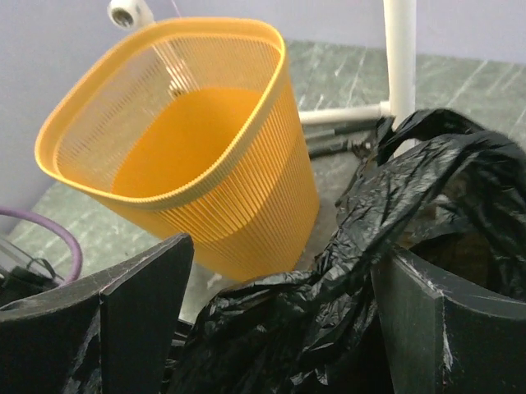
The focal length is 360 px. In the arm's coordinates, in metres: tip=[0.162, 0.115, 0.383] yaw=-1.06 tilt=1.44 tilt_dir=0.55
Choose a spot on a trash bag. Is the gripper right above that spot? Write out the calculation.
Trash bag: at (276, 336)
Spot straight below the gripper: (370, 361)
Offset right in the image ≈ 0.002 m
Offset up in the image ≈ -0.040 m (measured in the arm's xy plane; from this camera angle, the point appears above the landing spot)
Image right, in the arm's axes = (cos(yaw), sin(yaw)) = (cos(-1.06), sin(-1.06)) = (0.489, -0.872)
Image up, in the arm's axes = (-sin(yaw), cos(yaw)) = (0.872, 0.489)
Move = offset right × image right + offset up × image up = 0.002 × (0.489, -0.872) + (-0.040) × (0.872, 0.489) = (-0.034, -0.021) m
Target = tip + move = (0.162, 0.115) + (-0.034, -0.021) = (0.128, 0.094) m
Length of the move = √((-0.034)² + (-0.021)²) = 0.040 m
Lined up (within 0.02 m)? 0.040 ≥ 0.02, so no
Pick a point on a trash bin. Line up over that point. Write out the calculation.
Trash bin: at (170, 135)
Spot straight below the gripper: (370, 361)
Offset right in the image ≈ -0.244 m
Offset up in the image ≈ 0.294 m
Image right, in the arm's axes = (cos(yaw), sin(yaw)) = (cos(-1.06), sin(-1.06)) = (0.489, -0.872)
Image up, in the arm's axes = (-sin(yaw), cos(yaw)) = (0.872, 0.489)
Move = offset right × image right + offset up × image up = -0.244 × (0.489, -0.872) + 0.294 × (0.872, 0.489) = (0.137, 0.357) m
Target = tip + move = (0.162, 0.115) + (0.137, 0.357) = (0.299, 0.472) m
Length of the move = √(0.137² + 0.357²) = 0.382 m
Already lined up (within 0.02 m)? 0.382 ≥ 0.02, so no
